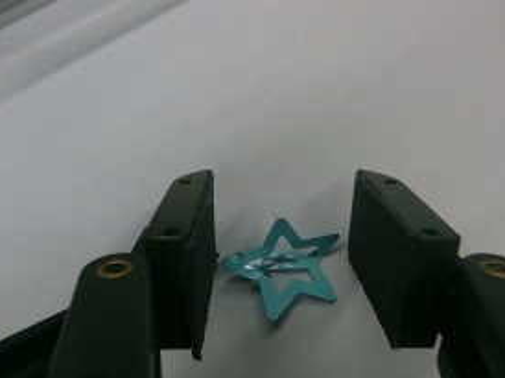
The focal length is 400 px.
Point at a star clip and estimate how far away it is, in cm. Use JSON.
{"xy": [255, 262], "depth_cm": 11.0}
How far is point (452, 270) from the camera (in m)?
0.073
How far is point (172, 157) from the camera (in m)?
0.122
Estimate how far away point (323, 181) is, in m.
0.118
